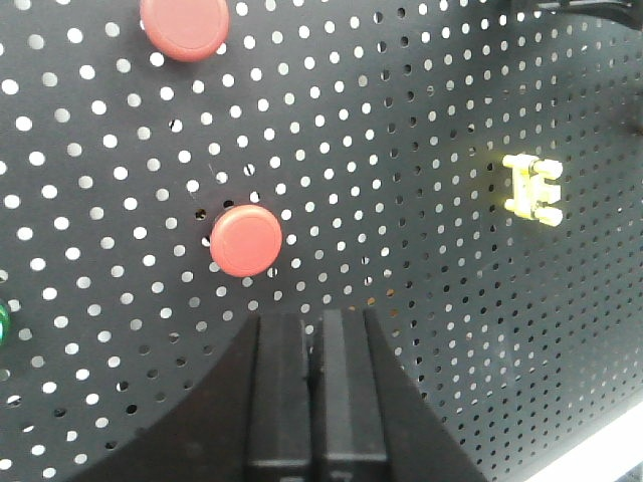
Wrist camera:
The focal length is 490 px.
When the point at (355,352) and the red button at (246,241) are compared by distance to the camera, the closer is the point at (355,352).
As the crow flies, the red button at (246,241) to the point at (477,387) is 10.0 inches.
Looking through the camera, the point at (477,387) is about 15.8 inches away.
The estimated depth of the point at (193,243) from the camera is 10.3 inches.
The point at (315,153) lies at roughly 11.1 inches from the camera.
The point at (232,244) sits 10.0 inches from the camera.
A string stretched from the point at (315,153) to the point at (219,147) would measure 2.2 inches.
